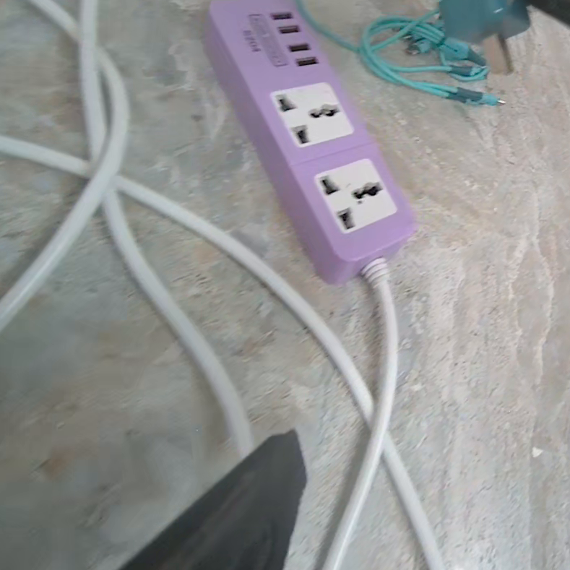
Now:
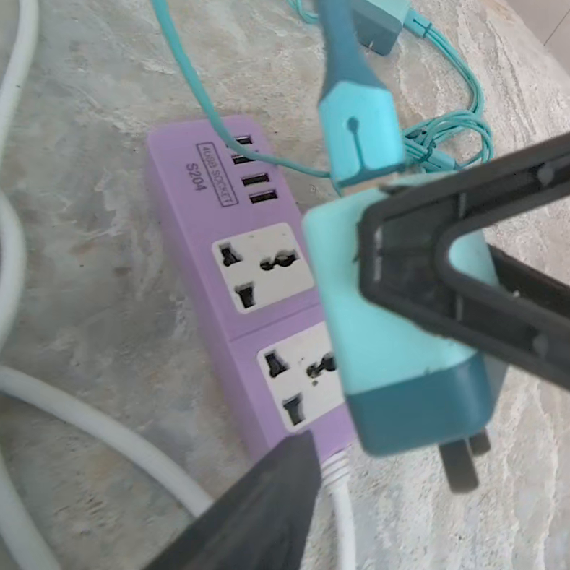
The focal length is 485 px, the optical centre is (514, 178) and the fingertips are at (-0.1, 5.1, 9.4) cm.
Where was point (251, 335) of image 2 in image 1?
[308, 163]
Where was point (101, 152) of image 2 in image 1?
[167, 24]
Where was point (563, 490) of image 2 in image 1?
[557, 312]
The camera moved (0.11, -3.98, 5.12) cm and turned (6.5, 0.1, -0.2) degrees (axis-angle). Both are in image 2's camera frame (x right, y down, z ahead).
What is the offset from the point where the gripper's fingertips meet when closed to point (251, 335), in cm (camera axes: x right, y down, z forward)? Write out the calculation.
Same point in image 1: (308, 163)
Lens distortion: small, but non-square pixels can throw off triangulation
Estimated depth ≈ 20.2 cm
Right of the camera ≈ -11.0 cm
Down from the camera ≈ 6.1 cm
From the fingertips = (right, down, depth) − fingertips = (-11.0, 6.1, 20.2) − (-0.1, 5.1, 9.4) = (-10.9, 1.0, 10.8) cm
Between the fingers? no
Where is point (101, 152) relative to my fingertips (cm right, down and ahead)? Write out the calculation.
Same point in image 1: (167, 24)
Lens distortion: small
With the camera's turn undone = (167, 24) rotated by (-6.5, -0.1, 0.2) degrees = (176, 81)
Shift in x = 176 − 101 = 75 px
Pixels from centre = 176 − 514 = -338 px
Depth = (focal length × move right − pixels from centre × move ahead) ÷ shift = (485 × 0.11 − (-338) × 5.12) ÷ 75 = (53.35 − (-1730.56)) ÷ 75 = 1783.91 ÷ 75 = 23.8 cm
Right of the camera = (x − centre x) × depth ÷ focal length = (101 − 514) × 23.8 ÷ 485 = -20.3 cm
Down from the camera = (y − centre y) × depth ÷ focal length = (152 − 178) × 23.8 ÷ 485 = -1.3 cm
From the fingertips = (right, down, depth) − fingertips = (-20.3, -1.3, 23.8) − (-0.1, 5.1, 9.4) = (-20.2, -6.4, 14.4) cm
Between the fingers? no
